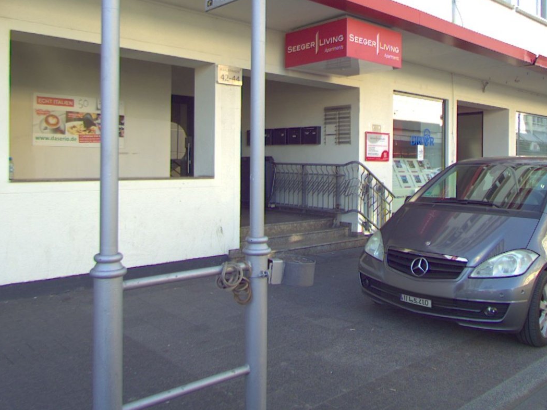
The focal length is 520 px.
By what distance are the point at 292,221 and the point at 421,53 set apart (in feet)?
12.6

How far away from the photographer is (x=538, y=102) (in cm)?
1385

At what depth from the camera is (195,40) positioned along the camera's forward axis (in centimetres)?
665

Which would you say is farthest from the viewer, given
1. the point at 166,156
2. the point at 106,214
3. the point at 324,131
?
the point at 324,131

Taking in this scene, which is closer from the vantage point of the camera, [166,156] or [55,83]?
[55,83]

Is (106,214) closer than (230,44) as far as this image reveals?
Yes

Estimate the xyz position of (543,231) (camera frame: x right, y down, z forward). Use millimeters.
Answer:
(2305, 215, 4405)

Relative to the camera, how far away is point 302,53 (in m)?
7.25

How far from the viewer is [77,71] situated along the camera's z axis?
7.67 metres

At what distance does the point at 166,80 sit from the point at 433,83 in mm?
5379

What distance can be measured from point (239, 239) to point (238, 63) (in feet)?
7.81

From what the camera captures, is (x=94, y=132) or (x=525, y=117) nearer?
(x=94, y=132)

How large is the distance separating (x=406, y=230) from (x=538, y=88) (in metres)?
11.0

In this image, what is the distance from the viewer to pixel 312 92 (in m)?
9.74

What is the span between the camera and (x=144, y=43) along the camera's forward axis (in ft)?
20.2

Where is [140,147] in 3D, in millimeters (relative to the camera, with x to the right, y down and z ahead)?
(-2156, -907, 8404)

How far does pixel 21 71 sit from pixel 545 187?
6732 millimetres

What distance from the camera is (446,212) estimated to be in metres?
4.88

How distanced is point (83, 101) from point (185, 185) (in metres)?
2.38

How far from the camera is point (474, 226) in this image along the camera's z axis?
4.59m

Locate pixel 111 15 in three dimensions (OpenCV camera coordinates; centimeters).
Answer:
(-69, -78, 217)

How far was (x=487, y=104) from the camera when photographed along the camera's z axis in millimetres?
12727

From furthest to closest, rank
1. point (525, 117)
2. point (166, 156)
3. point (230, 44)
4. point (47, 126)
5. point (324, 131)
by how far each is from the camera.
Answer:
point (525, 117) > point (324, 131) > point (166, 156) > point (47, 126) > point (230, 44)
